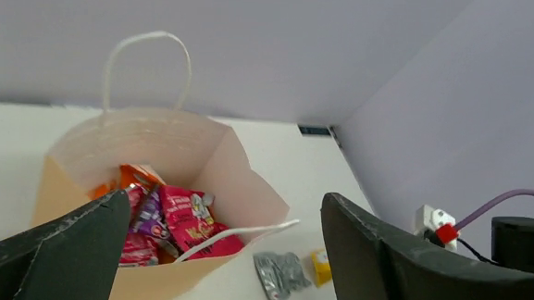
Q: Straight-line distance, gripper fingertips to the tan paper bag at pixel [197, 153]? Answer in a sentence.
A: Measured from the fingertips, the tan paper bag is 11.2 in away.
